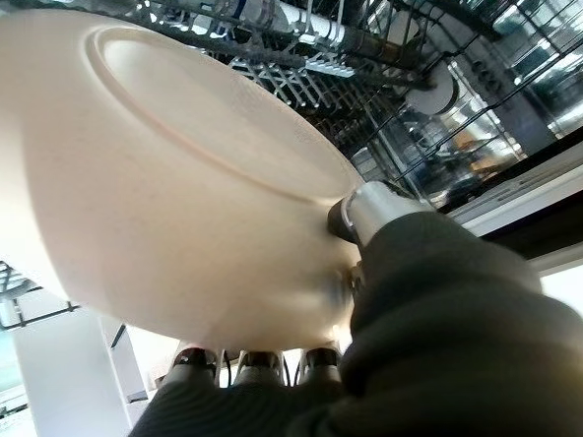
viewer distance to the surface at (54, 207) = 2.9 inches
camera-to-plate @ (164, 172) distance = 3.2 inches
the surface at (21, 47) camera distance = 3.3 inches
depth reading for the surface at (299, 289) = 3.7 inches
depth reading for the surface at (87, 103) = 3.2 inches
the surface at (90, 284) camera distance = 3.0 inches
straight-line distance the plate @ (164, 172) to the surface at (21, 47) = 2.1 inches
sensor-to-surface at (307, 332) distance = 3.8 inches
